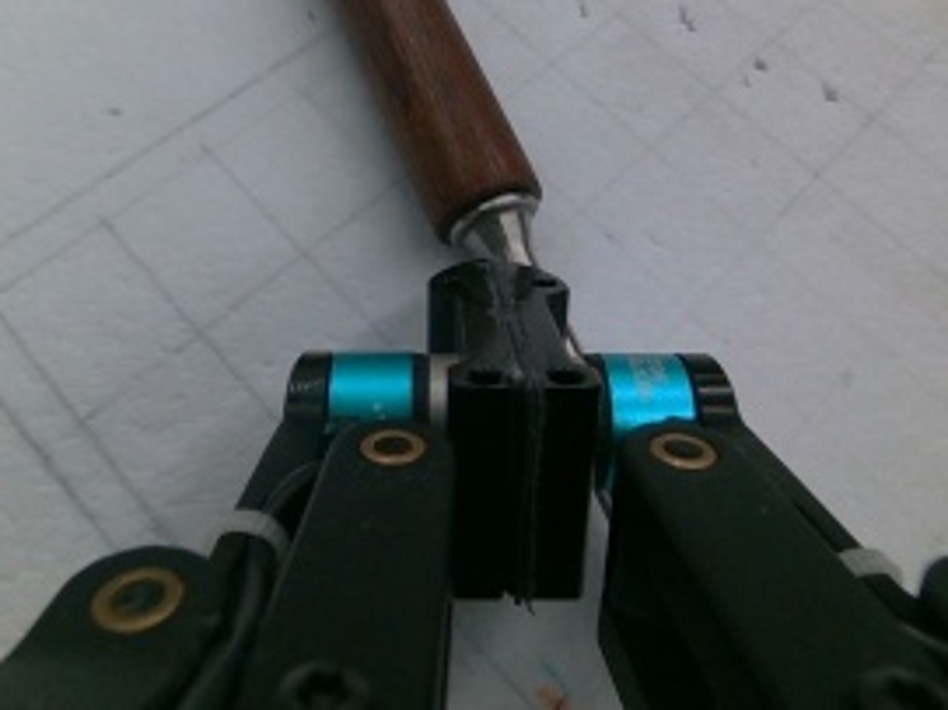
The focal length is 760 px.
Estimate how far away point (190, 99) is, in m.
0.126
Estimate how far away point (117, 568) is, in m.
0.058
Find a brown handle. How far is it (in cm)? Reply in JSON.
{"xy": [463, 159], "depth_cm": 9.5}
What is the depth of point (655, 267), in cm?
12.3
